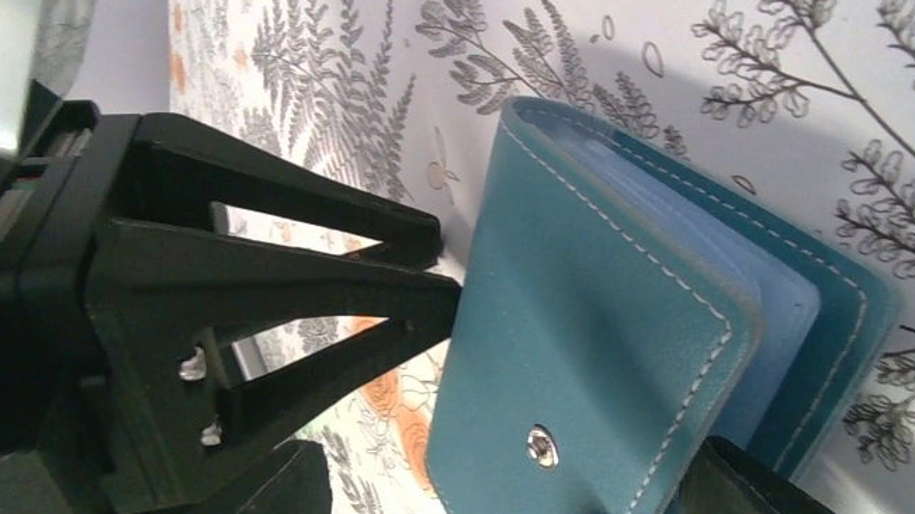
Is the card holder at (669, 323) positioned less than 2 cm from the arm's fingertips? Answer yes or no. no
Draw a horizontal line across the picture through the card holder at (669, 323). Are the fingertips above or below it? below
